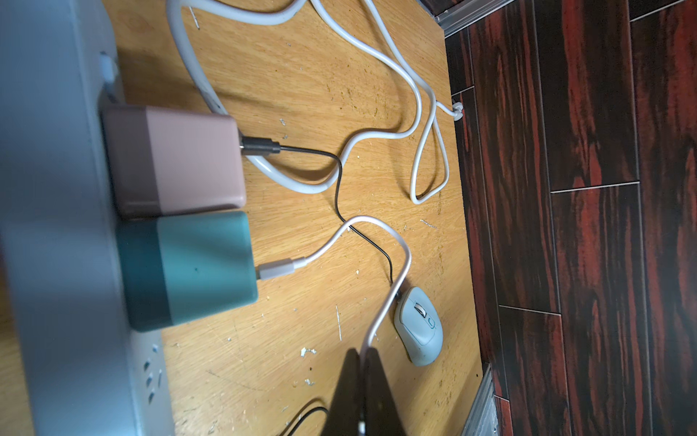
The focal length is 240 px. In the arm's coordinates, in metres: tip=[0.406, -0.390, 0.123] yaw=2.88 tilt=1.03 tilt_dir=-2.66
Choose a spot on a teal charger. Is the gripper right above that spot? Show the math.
Teal charger: pixel (189, 268)
Spot straight below the gripper: (233, 318)
Error right in the picture ≈ -0.045 m
Error up in the picture ≈ 0.033 m
Picture right, in the arm's axes = (cos(yaw), sin(yaw)) = (cos(2.88), sin(2.88)) = (-0.966, 0.259)
Picture up, in the arm's axes = (-sin(yaw), cos(yaw)) = (-0.259, -0.966)
Move = error right * picture right + error up * picture up = -0.045 * (-0.966, 0.259) + 0.033 * (-0.259, -0.966) = (0.035, -0.044) m
Goal = tip + move = (0.406, -0.390) + (0.035, -0.044) = (0.441, -0.434) m
Length of the move = sqrt(0.035^2 + (-0.044)^2) = 0.056 m
Lined up (within 0.02 m)? 0.056 >= 0.02, so no
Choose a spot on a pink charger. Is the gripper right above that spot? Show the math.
Pink charger: pixel (177, 162)
Spot straight below the gripper: (233, 318)
Error right in the picture ≈ -0.052 m
Error up in the picture ≈ 0.072 m
Picture right, in the arm's axes = (cos(yaw), sin(yaw)) = (cos(2.88), sin(2.88)) = (-0.966, 0.259)
Picture up, in the arm's axes = (-sin(yaw), cos(yaw)) = (-0.259, -0.966)
Move = error right * picture right + error up * picture up = -0.052 * (-0.966, 0.259) + 0.072 * (-0.259, -0.966) = (0.032, -0.083) m
Goal = tip + move = (0.406, -0.390) + (0.032, -0.083) = (0.438, -0.473) m
Length of the move = sqrt(0.032^2 + (-0.083)^2) = 0.089 m
Lined up (within 0.02 m)? 0.089 >= 0.02, so no
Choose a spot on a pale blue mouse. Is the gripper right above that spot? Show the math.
Pale blue mouse: pixel (419, 326)
Spot straight below the gripper: (233, 318)
Error right in the picture ≈ 0.205 m
Error up in the picture ≈ -0.037 m
Picture right, in the arm's axes = (cos(yaw), sin(yaw)) = (cos(2.88), sin(2.88)) = (-0.966, 0.259)
Picture up, in the arm's axes = (-sin(yaw), cos(yaw)) = (-0.259, -0.966)
Move = error right * picture right + error up * picture up = 0.205 * (-0.966, 0.259) + (-0.037) * (-0.259, -0.966) = (-0.188, 0.089) m
Goal = tip + move = (0.406, -0.390) + (-0.188, 0.089) = (0.218, -0.301) m
Length of the move = sqrt((-0.188)^2 + 0.089^2) = 0.208 m
Lined up (within 0.02 m)? 0.208 >= 0.02, so no
